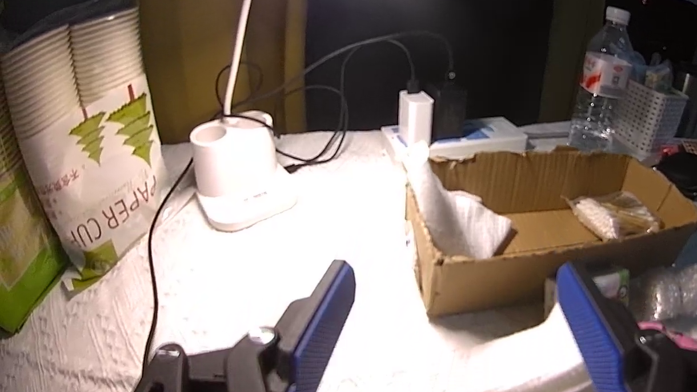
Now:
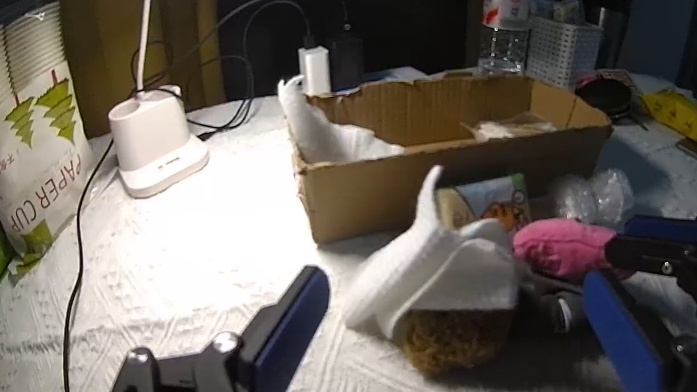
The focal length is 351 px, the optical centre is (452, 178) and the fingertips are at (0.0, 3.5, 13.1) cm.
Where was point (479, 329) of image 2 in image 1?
out of view
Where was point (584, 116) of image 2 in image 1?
[677, 206]
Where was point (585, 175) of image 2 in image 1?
[674, 268]
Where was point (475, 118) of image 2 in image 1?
[575, 193]
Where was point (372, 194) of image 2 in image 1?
[497, 283]
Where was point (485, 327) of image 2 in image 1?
out of view
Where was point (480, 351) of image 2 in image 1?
out of view
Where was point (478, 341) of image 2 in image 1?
out of view
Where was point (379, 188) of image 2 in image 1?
[505, 279]
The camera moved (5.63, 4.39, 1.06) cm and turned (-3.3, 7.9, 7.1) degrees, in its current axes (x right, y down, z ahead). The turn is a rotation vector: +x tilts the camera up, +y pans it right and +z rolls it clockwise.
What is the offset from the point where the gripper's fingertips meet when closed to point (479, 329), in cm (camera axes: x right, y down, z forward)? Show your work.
In image 1: out of view, so can't triangulate
Depth by eye ≈ 15.3 cm
Right of the camera ≈ 1.2 cm
Down from the camera ≈ 7.1 cm
From the fingertips = (right, down, depth) - fingertips = (1.2, 7.1, 15.3) - (0.0, 3.5, 13.1) = (1.2, 3.6, 2.2) cm
Between the fingers? no
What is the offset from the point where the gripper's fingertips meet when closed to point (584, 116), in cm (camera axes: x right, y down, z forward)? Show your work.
In image 1: (677, 206)
Lens distortion: too large to triangulate
Depth by eye ≈ 32.4 cm
Right of the camera ≈ 12.9 cm
Down from the camera ≈ -6.1 cm
From the fingertips = (right, down, depth) - fingertips = (12.9, -6.1, 32.4) - (0.0, 3.5, 13.1) = (12.9, -9.6, 19.3) cm
Between the fingers? no
